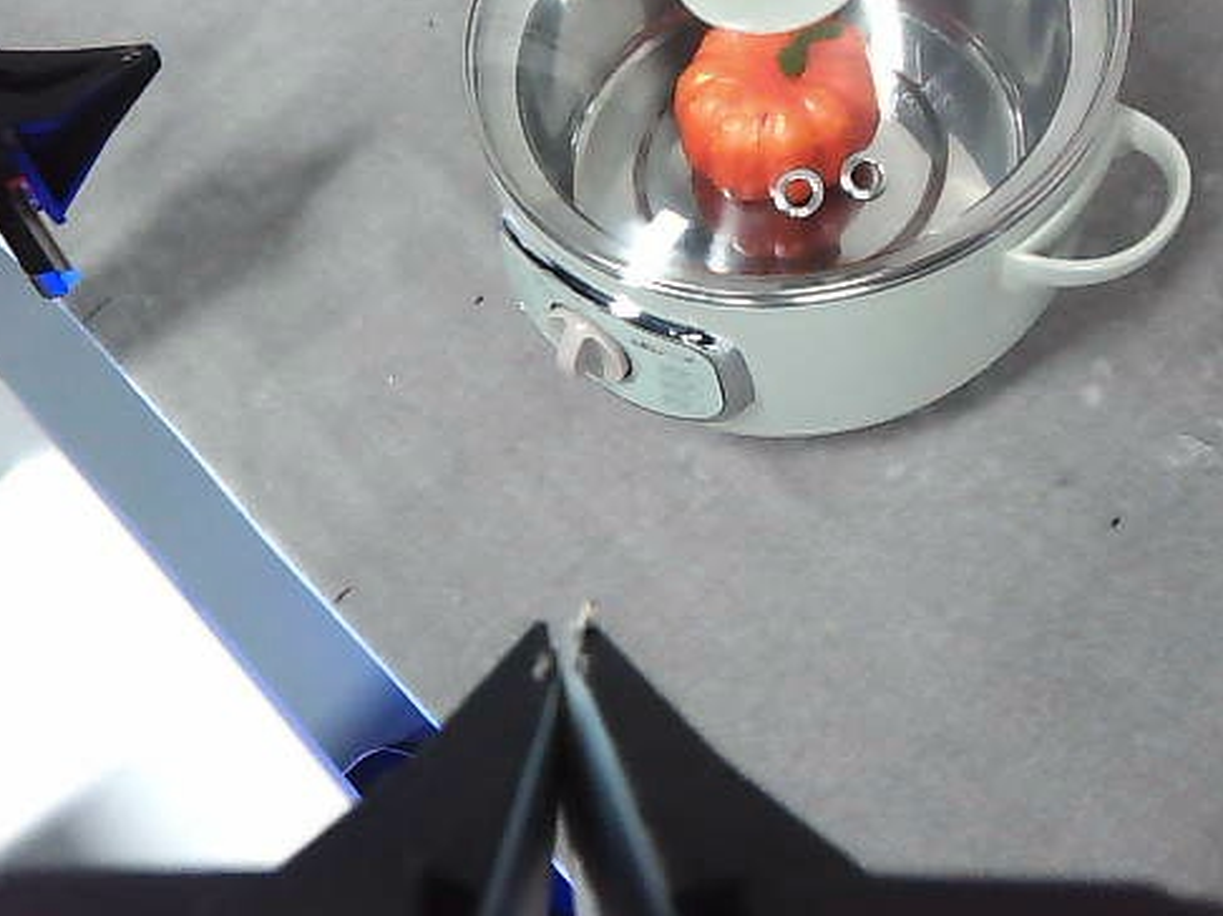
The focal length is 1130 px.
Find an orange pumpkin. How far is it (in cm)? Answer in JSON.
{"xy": [771, 106], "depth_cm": 43.6}
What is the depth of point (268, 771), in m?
0.49
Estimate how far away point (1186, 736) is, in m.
0.42
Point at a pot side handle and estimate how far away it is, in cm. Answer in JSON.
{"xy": [1138, 134], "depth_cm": 39.2}
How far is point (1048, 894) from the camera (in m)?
0.06
